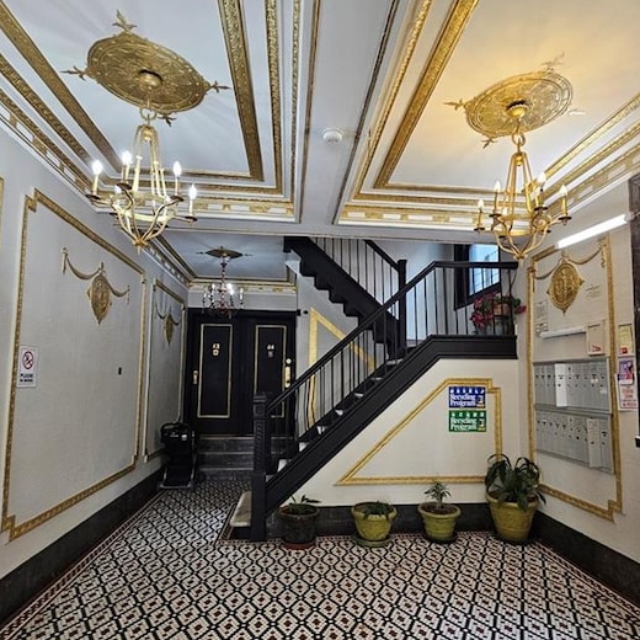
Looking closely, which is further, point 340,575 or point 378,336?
point 378,336

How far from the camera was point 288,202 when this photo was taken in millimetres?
3935

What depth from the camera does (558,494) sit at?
11.3 feet

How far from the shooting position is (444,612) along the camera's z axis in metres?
2.51

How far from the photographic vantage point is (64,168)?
3.21 m

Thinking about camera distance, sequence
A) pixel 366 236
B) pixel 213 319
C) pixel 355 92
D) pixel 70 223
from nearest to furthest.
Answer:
pixel 355 92
pixel 70 223
pixel 366 236
pixel 213 319

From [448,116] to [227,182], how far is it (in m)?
1.90

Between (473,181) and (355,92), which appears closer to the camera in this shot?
(355,92)

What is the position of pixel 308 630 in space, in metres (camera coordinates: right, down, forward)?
(-0.07, 1.85, 2.33)

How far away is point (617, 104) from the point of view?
255 centimetres

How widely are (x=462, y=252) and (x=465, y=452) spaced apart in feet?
10.5

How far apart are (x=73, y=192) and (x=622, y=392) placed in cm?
446

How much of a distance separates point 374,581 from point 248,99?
3.41 meters

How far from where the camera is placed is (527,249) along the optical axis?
2436mm

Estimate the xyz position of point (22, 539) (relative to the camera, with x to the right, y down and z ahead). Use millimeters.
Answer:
(-1965, 1462, 2709)

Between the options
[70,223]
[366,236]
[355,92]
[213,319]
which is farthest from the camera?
[213,319]

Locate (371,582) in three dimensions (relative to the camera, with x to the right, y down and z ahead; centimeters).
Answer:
(38, 196, 292)

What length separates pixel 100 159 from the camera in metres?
3.31

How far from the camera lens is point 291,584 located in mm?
2913

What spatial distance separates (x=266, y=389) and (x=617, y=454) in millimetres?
5604

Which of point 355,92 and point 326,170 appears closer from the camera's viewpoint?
point 355,92

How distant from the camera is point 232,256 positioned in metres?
5.94

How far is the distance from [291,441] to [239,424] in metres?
2.61
